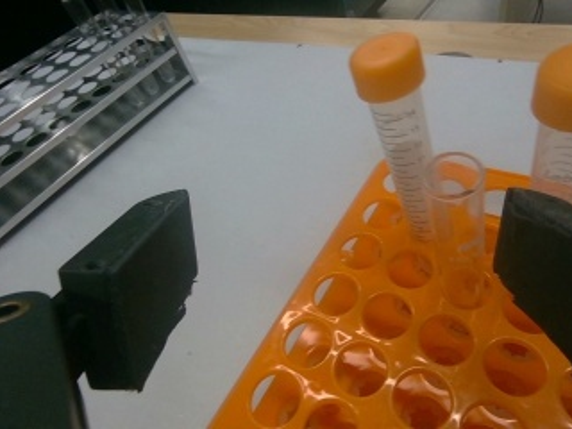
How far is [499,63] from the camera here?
30.0 centimetres

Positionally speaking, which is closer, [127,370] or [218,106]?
[127,370]

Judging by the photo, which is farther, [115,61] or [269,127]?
[115,61]

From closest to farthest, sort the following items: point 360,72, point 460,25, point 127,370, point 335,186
point 127,370, point 360,72, point 335,186, point 460,25

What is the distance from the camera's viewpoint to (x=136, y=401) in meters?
0.21

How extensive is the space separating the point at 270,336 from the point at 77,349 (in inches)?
3.63

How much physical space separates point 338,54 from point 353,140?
13.4cm

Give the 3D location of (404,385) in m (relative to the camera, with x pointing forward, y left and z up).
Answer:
(0.127, -0.040, -0.057)

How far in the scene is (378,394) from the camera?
12.7 centimetres

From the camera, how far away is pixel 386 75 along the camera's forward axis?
106mm

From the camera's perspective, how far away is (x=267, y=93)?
365 mm

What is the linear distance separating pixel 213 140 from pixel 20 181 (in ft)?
0.51

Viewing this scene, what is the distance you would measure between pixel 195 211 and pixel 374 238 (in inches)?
6.24

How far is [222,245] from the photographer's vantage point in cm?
25.8

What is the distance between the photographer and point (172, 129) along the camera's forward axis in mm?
369

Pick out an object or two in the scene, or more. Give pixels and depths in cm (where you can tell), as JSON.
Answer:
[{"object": "orange rack", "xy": [369, 358], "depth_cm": 13.6}, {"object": "uncapped clear tube", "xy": [456, 222]}]

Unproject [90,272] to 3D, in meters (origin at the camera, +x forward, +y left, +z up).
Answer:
(0.068, 0.033, -0.010)

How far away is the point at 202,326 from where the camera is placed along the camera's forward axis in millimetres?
223
